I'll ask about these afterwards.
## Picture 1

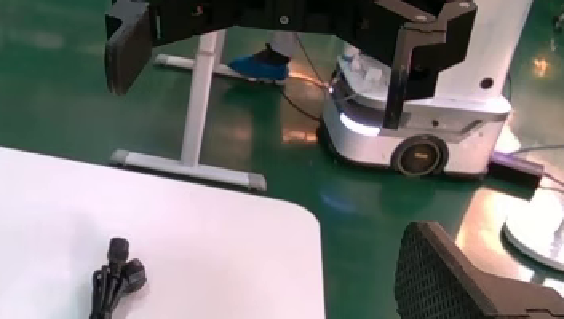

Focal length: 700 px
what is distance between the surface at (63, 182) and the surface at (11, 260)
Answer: 18.1 centimeters
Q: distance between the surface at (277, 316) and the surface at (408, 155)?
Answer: 168.0 centimeters
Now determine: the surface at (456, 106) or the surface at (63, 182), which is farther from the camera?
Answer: the surface at (456, 106)
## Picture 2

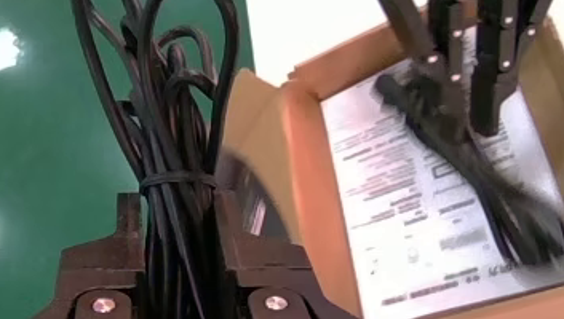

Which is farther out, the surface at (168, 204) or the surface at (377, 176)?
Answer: the surface at (377, 176)
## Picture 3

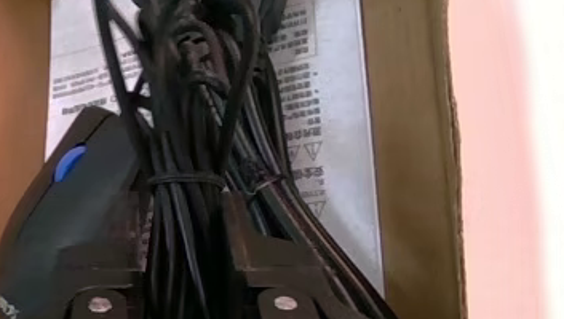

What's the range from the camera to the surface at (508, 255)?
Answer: 23.8 centimeters
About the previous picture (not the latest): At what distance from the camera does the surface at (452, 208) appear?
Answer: 52.6 centimeters
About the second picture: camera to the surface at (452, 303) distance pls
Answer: 49.9 centimeters
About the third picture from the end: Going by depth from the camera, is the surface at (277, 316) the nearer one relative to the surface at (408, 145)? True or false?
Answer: true
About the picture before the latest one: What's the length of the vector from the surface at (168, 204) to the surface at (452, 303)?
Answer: 38.6 centimeters
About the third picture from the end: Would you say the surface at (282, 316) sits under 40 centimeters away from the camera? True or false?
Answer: false
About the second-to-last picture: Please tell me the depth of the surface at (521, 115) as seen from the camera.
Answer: 54.0 centimeters
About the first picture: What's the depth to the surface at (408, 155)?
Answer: 238.8 centimeters
